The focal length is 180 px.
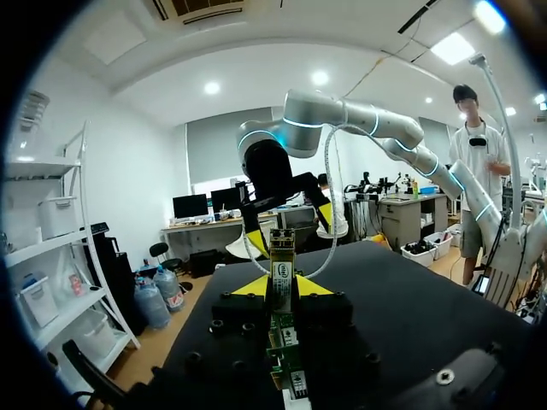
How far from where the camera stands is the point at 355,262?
22.24 inches

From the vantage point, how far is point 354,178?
310.8 cm

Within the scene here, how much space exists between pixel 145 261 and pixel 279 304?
2.280m

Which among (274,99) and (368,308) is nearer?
(368,308)

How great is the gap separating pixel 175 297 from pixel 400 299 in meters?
1.834

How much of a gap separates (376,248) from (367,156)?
2991mm

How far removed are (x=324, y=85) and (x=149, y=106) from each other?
2.612 meters

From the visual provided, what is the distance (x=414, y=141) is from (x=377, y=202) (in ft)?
5.829

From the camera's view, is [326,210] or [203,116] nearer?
[326,210]

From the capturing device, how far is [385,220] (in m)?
1.955

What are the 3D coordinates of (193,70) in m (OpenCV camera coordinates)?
(-0.976, -1.537, 1.372)

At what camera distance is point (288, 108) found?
1.192 ft

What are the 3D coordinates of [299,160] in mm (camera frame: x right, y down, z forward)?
(314, -854, 3066)

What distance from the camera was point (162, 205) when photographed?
94.50 inches

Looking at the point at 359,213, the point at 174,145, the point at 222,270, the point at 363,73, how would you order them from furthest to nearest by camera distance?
1. the point at 174,145
2. the point at 359,213
3. the point at 363,73
4. the point at 222,270

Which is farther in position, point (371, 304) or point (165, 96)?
point (165, 96)

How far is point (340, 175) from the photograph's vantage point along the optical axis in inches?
123.05

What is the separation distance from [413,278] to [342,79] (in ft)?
8.818

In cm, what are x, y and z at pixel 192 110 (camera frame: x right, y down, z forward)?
(-146.1, -161.7, 237.7)

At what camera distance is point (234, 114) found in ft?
9.508

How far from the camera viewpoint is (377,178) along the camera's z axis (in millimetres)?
3091

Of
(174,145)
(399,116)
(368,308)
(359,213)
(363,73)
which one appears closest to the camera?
(368,308)

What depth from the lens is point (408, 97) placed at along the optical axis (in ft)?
7.465
